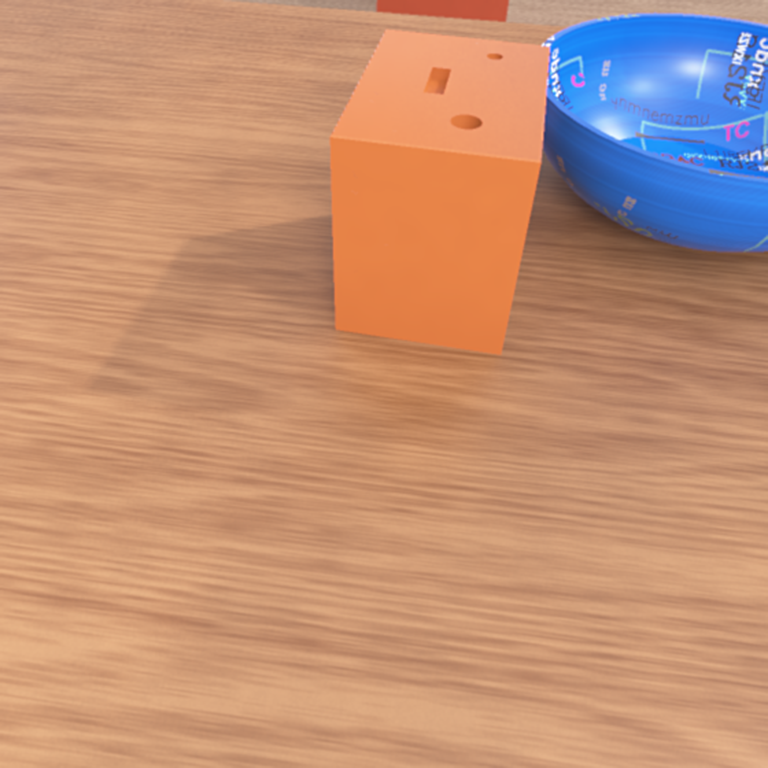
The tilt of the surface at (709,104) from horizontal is 44°.
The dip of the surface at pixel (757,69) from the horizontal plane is 73°.
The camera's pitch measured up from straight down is 43°.
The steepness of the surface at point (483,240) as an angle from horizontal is 90°.
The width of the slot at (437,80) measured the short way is 7 mm.
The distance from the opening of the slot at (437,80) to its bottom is 4 mm.
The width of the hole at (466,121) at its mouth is 10 mm.
